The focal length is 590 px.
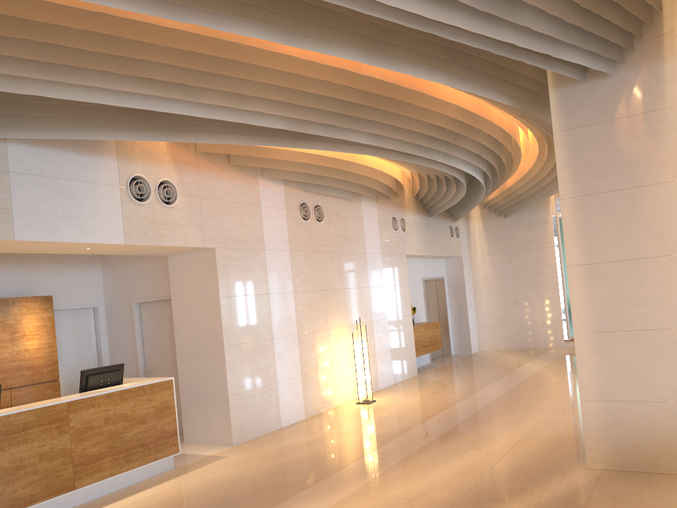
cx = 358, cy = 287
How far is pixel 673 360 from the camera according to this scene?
5.02 metres

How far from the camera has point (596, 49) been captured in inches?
189

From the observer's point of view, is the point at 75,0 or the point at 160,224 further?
the point at 160,224

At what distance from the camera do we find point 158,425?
6625 mm

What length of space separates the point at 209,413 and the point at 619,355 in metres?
5.15

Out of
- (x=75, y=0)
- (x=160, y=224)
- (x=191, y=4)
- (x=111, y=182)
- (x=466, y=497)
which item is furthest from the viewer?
(x=160, y=224)

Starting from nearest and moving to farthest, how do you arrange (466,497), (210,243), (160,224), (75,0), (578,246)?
1. (75,0)
2. (466,497)
3. (578,246)
4. (160,224)
5. (210,243)

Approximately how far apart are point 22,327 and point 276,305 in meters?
3.33

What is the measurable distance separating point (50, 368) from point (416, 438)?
498cm

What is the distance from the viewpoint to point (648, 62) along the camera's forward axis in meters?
5.04

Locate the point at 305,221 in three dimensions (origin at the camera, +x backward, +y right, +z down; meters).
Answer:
(-9.49, -0.86, -1.07)

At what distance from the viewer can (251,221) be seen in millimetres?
8341

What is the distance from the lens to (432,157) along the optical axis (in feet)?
25.5

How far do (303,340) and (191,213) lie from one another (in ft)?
9.17

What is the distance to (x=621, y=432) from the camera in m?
5.25

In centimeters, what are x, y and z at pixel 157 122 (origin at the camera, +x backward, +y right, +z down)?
(-575, -197, -163)

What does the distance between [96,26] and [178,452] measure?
15.2 ft

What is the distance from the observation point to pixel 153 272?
8563mm

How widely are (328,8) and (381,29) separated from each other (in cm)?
49

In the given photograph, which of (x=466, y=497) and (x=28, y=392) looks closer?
(x=466, y=497)

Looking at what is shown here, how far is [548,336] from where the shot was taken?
49.8ft

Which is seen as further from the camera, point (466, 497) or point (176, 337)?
point (176, 337)

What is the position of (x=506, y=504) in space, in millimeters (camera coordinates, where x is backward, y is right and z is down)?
(-4726, 1187, 1744)
